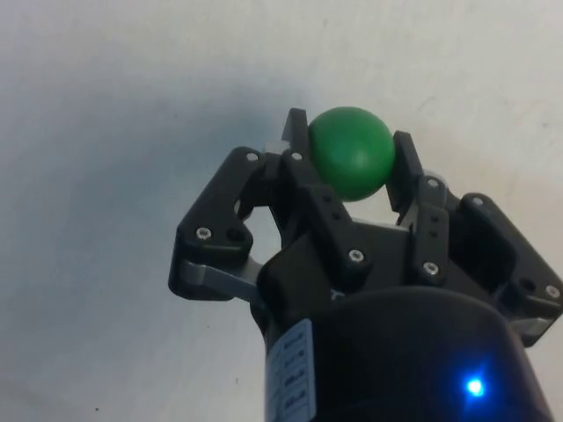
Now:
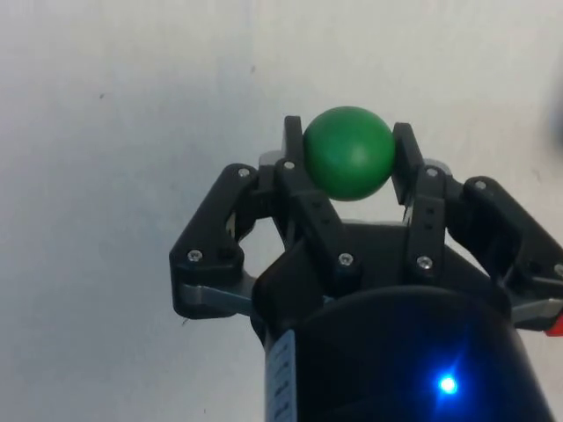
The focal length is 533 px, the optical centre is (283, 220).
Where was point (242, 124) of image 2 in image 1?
[420, 29]
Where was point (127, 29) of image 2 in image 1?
out of view
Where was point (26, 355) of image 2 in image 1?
[41, 278]
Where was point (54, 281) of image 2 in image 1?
[106, 190]
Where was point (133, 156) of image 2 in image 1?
[264, 42]
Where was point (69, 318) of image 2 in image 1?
[111, 241]
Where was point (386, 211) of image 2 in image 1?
[542, 183]
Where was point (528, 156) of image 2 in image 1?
out of view
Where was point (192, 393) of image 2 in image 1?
[230, 356]
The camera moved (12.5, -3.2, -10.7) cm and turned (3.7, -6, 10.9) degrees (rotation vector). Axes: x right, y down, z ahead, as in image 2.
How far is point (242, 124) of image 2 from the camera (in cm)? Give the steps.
Same point in image 1: (420, 29)
Lens distortion: small
Corrected for the turn = (420, 29) rotated by (-3.7, 6, -10.9) degrees = (441, 34)
Shift in x = 441 - 242 = 199 px
Pixels from centre = 441 - 283 = 158 px
Depth = (focal length * move right - pixels from centre * move ahead) / shift = (533 * 12.5 - 158 * (-10.7)) / 199 = (6662.5 - (-1690.6)) / 199 = 8353.1 / 199 = 42.0 cm
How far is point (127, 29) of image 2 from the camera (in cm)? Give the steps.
Same point in image 1: out of view, so can't triangulate
Depth: about 38.0 cm
